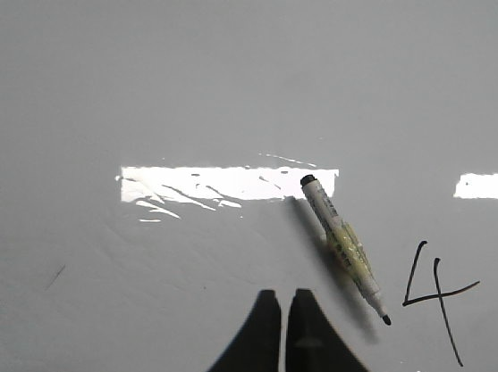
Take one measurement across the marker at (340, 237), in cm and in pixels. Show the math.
Actual size: about 11.4 cm
Edges: (302, 179), (383, 302)
Size in pixels = sqrt((383 - 302)^2 + (302 - 179)^2) = 147 px
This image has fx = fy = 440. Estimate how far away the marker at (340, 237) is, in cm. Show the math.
Depth = focal length * actual size / size in pixels = 440 * 11.4 / 147 = 34.1 cm
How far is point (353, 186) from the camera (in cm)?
39.0
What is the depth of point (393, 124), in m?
0.43
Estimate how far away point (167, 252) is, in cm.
30.8
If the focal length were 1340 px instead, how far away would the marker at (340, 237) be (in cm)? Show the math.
Depth = focal length * actual size / size in pixels = 1340 * 11.4 / 147 = 103.9 cm
